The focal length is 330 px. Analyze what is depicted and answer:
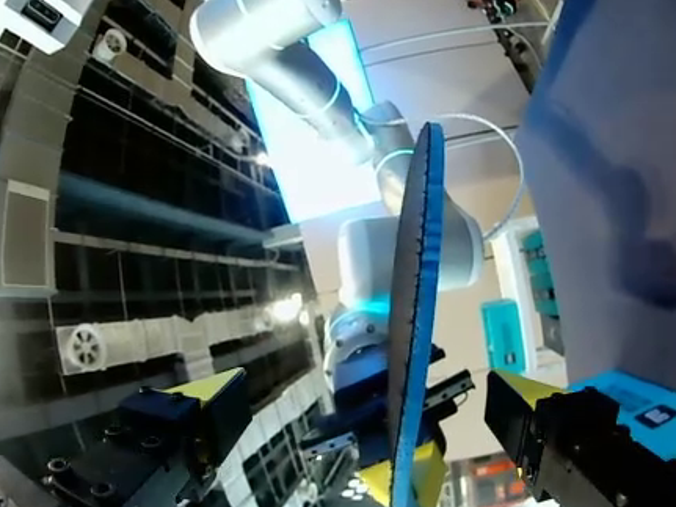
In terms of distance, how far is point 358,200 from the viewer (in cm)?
185.7

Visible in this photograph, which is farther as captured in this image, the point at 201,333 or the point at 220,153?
the point at 220,153

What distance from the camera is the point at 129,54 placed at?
3799 millimetres

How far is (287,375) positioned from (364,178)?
6.336m

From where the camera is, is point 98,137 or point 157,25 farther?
point 157,25

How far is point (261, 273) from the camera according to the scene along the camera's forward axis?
6884 mm

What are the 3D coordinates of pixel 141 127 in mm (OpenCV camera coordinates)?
(-3151, -1947, 4327)

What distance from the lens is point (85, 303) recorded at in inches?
133.01

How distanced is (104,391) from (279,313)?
13.872 ft

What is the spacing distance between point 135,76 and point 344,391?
5.746 metres

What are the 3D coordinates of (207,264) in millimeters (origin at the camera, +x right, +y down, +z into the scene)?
(-2310, 197, 5565)

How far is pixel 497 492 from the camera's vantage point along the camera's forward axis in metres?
2.826

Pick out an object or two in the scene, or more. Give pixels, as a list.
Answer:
- insole [413,320]

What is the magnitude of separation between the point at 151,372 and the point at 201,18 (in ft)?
16.773

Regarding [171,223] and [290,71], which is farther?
[171,223]

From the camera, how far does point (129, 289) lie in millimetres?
4060

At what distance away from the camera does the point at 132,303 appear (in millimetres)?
4073

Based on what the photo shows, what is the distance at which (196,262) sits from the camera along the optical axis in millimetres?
5334
